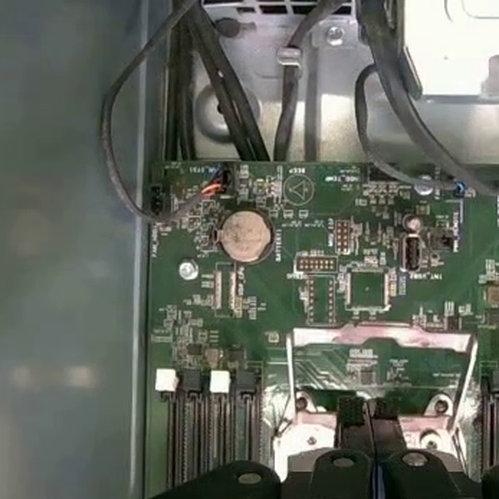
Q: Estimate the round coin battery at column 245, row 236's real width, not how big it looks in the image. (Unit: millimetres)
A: 21
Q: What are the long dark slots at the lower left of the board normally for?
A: Holding memory modules
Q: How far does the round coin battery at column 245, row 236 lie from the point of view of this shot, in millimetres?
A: 224
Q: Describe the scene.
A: A green circuit board sits inside a metal computer case, with dark cables running across the top. The board carries a round silver coin cell, small chips, connectors and long dark slots. A black gripper reaches in from the bottom, near a metal bracket, and a plain grey-green surface fills the left side.
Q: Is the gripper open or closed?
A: Closed, or very nearly so
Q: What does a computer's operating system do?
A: It manages the computer's hardware and lets other programs run.
